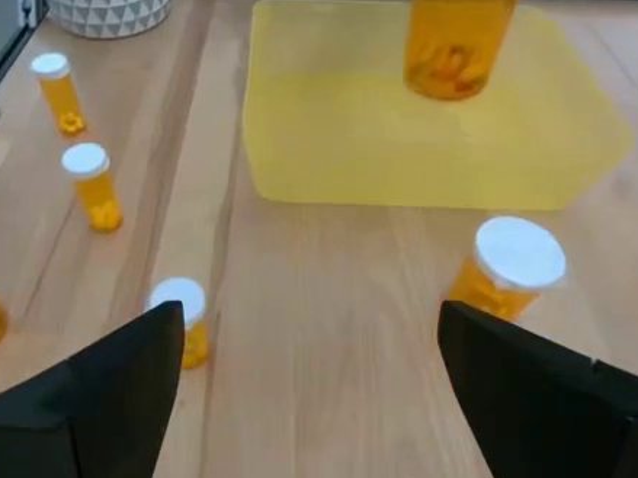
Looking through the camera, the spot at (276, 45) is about 42 cm away.
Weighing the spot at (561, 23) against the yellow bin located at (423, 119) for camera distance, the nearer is the yellow bin located at (423, 119).
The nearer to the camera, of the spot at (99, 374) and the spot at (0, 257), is the spot at (99, 374).
